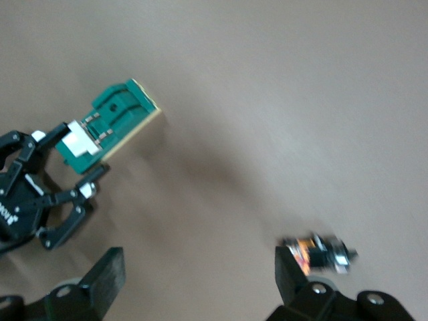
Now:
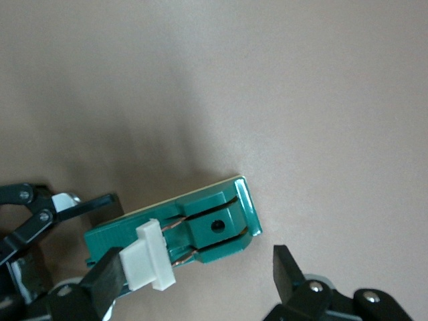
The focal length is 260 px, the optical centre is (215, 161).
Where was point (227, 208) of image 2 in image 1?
[116, 95]
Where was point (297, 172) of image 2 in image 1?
[175, 64]
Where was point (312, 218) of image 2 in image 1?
[197, 91]
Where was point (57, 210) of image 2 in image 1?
[37, 138]
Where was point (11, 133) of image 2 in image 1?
[3, 111]
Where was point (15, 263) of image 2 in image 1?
[26, 172]
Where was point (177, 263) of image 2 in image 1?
[103, 138]
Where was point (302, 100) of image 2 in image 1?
[160, 15]
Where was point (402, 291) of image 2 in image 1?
[280, 118]
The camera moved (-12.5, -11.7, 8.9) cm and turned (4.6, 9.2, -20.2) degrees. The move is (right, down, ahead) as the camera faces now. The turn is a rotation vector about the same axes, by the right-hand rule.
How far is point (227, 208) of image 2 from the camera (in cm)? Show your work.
Match in image 1: (116, 95)
Lens distortion: small
Corrected for the turn = (116, 95) rotated by (-4.6, -9.2, 20.2) degrees = (96, 74)
Disparity in y = 74 - 208 = -134 px
Pixels from centre = 74 - 161 = -87 px
Depth = (focal length * move down - pixels from centre * move ahead) / disparity = (260 * (-11.7) - (-87) * 8.9) / (-134) = (-3042 - (-774.3)) / (-134) = -2267.7 / (-134) = 16.9 cm
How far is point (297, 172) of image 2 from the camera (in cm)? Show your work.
Match in image 1: (175, 64)
Lens distortion: small
Corrected for the turn = (175, 64) rotated by (-4.6, -9.2, 20.2) degrees = (166, 69)
Disparity in x = 166 - 297 = -131 px
Pixels from centre = 166 - 215 = -49 px
Depth = (focal length * move right - pixels from centre * move ahead) / disparity = (260 * (-12.5) - (-49) * 8.9) / (-131) = (-3250 - (-436.1)) / (-131) = -2813.9 / (-131) = 21.5 cm
